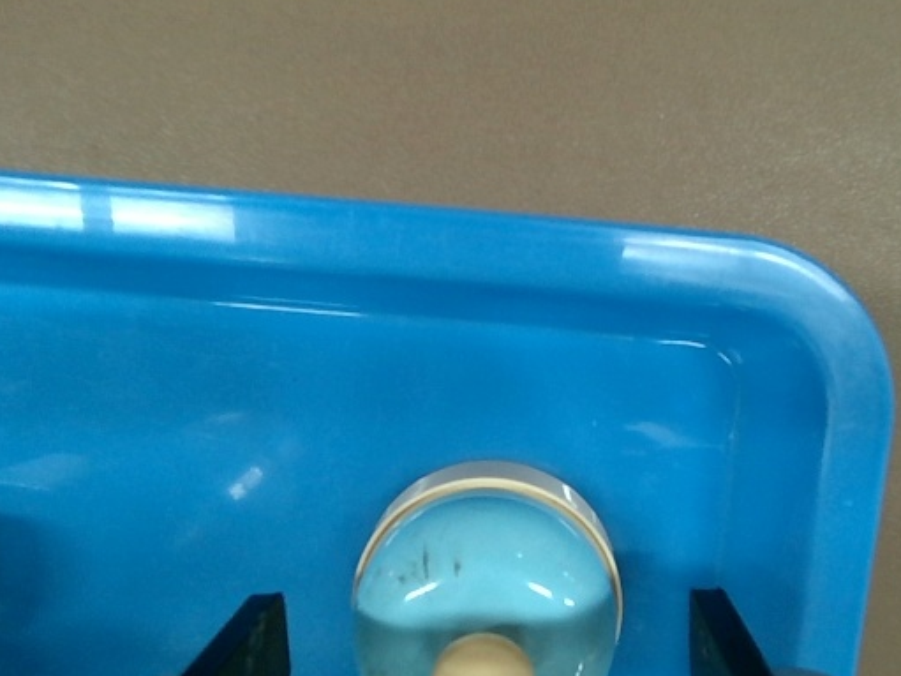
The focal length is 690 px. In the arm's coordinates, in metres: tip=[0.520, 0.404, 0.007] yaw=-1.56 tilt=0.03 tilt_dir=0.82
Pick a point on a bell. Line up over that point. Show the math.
Bell: pixel (489, 609)
Where the gripper would land: (488, 602)
Gap right in the picture ≈ 0.002 m
Gap up in the picture ≈ 0.011 m
Picture right, in the arm's axes = (cos(yaw), sin(yaw)) = (cos(-1.56), sin(-1.56)) = (0.011, -1.000)
Picture up, in the arm's axes = (-sin(yaw), cos(yaw)) = (1.000, 0.011)
Move = gap right × picture right + gap up × picture up = 0.002 × (0.011, -1.000) + 0.011 × (1.000, 0.011) = (0.011, -0.002) m
Target = tip + move = (0.520, 0.404) + (0.011, -0.002) = (0.531, 0.402) m
Distance to move = √(0.011² + (-0.002)²) = 0.011 m
Lined up already (within 0.02 m)? 0.011 < 0.02, so yes
